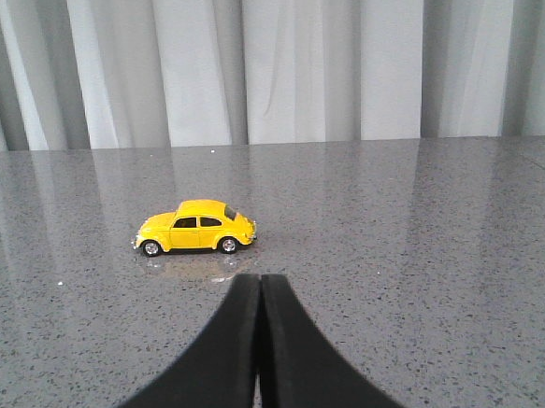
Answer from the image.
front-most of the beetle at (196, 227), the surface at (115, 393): the surface at (115, 393)
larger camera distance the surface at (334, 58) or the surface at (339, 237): the surface at (334, 58)
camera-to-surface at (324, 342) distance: 8.3 cm
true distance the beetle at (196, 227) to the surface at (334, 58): 40.9 cm
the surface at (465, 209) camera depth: 47.7 cm
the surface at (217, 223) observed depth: 39.8 cm
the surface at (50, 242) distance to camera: 43.3 cm
